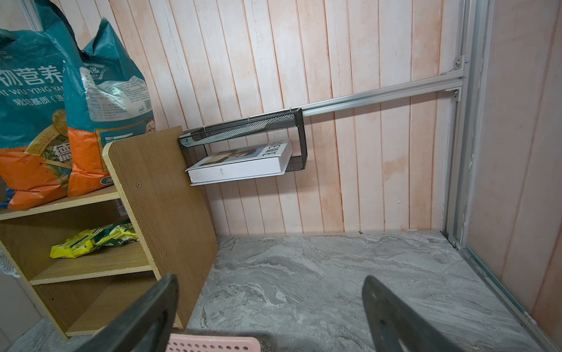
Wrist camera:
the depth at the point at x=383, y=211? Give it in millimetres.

roughly 589 mm

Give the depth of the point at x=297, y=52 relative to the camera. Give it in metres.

roughly 0.527 m

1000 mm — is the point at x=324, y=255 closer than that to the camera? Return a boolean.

true

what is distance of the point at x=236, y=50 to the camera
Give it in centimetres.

roughly 56.2 cm

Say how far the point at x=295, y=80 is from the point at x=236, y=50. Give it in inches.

roughly 7.4 in

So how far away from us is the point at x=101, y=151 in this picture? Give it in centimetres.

roughly 35.0 cm

